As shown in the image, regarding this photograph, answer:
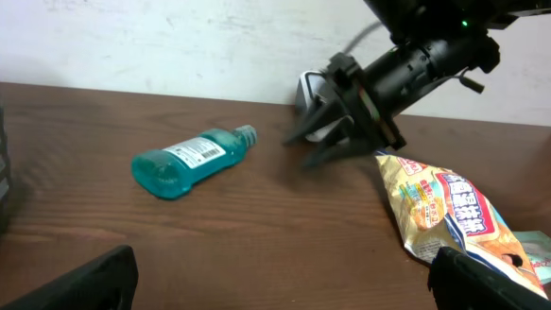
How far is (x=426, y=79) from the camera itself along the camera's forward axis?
0.275 m

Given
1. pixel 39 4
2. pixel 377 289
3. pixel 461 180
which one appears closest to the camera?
pixel 377 289

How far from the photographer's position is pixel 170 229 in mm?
317

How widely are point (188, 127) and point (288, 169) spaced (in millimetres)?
182

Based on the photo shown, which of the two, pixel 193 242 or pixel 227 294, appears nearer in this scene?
pixel 227 294

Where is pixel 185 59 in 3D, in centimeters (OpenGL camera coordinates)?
(-16.2, 17.4, -55.8)

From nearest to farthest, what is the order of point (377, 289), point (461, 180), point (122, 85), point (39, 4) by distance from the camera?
point (377, 289) → point (461, 180) → point (39, 4) → point (122, 85)

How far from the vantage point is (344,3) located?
555mm

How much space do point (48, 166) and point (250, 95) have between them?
0.363 metres

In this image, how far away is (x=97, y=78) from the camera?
0.550m

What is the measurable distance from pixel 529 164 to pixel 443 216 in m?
0.437

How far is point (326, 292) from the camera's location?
285 millimetres

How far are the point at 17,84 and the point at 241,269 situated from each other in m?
0.516

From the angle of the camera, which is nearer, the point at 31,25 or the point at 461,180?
the point at 461,180

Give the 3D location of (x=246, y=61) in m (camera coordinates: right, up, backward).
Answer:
(-0.055, 0.176, -0.582)

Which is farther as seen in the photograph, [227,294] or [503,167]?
[503,167]

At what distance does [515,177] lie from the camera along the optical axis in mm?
555

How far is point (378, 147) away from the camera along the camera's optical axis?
295mm

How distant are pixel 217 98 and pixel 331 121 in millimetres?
372

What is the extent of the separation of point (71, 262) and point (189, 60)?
0.396m

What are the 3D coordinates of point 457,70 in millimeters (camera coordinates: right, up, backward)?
(166, 77, -273)

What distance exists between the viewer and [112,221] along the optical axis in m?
0.313

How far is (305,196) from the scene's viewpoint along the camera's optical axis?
0.402 metres
